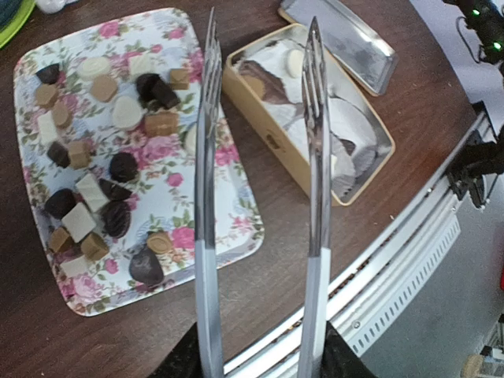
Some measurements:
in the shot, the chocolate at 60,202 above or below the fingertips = Above
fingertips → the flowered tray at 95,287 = 207 mm
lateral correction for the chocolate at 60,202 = Left
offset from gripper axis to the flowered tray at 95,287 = 163 mm to the left, then 84 mm down
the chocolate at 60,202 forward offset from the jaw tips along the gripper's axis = 114 mm
